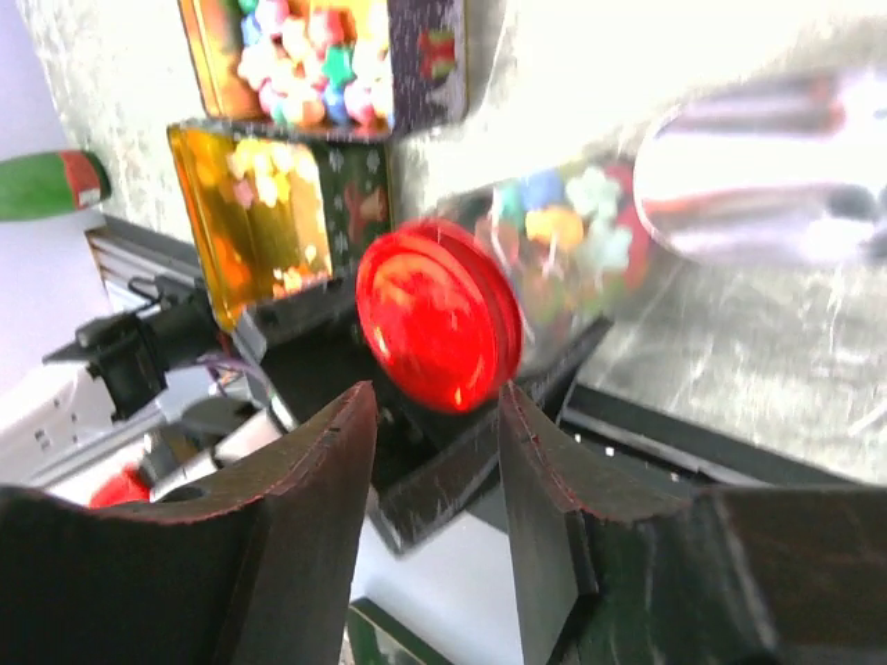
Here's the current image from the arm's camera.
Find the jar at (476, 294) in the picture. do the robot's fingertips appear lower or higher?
The robot's fingertips are lower in the picture.
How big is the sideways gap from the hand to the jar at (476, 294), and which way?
Best guess: 1.2 cm to the right.
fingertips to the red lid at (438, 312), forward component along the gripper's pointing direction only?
The red lid at (438, 312) is 3.4 cm ahead.
